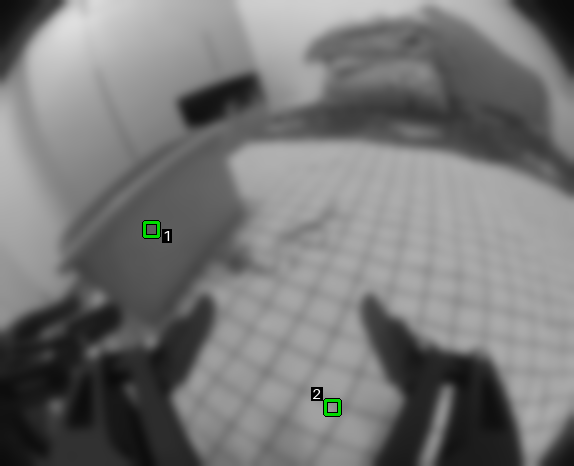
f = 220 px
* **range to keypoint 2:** 174mm
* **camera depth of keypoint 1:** 257mm
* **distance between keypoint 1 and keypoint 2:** 305mm
